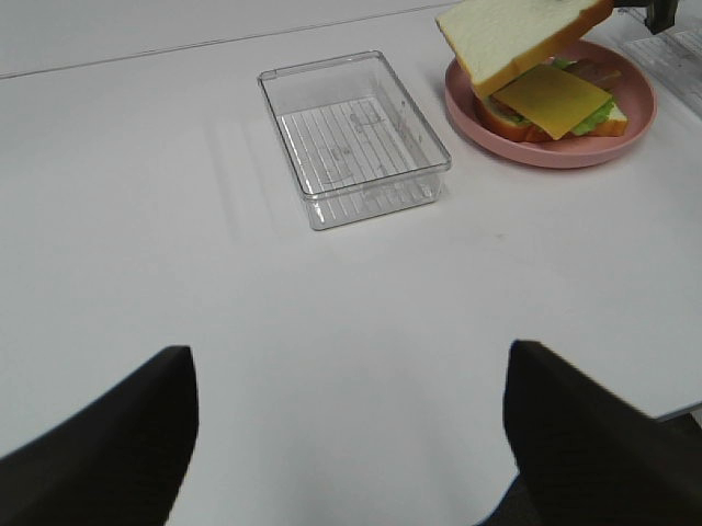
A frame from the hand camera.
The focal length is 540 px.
Input: please estimate depth for the surface at (633, 224)
Output: 476 mm
Input: what's the gap in depth from the surface at (109, 436) to the surface at (676, 210)
Output: 406 mm
Input: Is the surface at (309, 433) set back farther from the camera than the surface at (114, 231)? Write 1 for yes and 0 for no.
Output: 0
Input: Depth estimate for the surface at (329, 128), please.
Output: 566 mm
Input: How far does the camera sit from the surface at (89, 333)?
Output: 408 mm
Input: The surface at (109, 436) from the surface at (676, 210), distance?
Output: 524 mm
